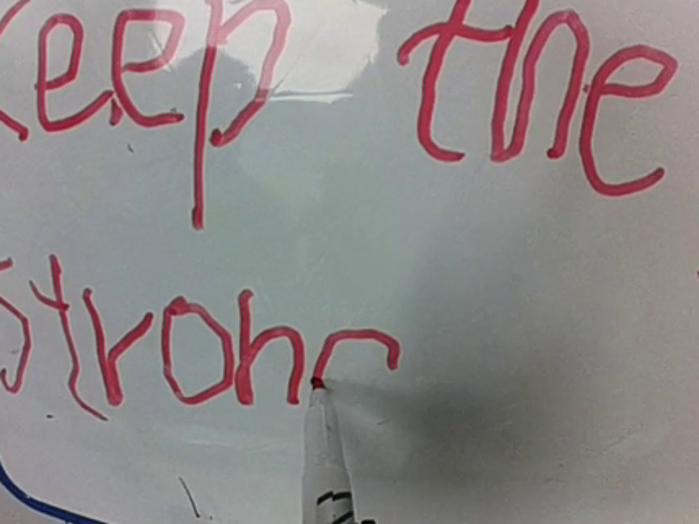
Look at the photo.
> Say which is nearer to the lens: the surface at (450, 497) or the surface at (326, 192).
The surface at (326, 192) is the nearer one.
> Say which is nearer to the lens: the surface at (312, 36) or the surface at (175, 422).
The surface at (312, 36) is the nearer one.
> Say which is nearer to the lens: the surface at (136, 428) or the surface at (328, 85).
The surface at (328, 85) is the nearer one.
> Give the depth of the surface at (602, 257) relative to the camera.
That's 11.8 centimeters.
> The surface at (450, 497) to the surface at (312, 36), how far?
12.5 centimeters
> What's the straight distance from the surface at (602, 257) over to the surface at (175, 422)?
approx 12.2 centimeters
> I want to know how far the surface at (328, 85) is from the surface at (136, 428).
Straight line: 11.4 centimeters.
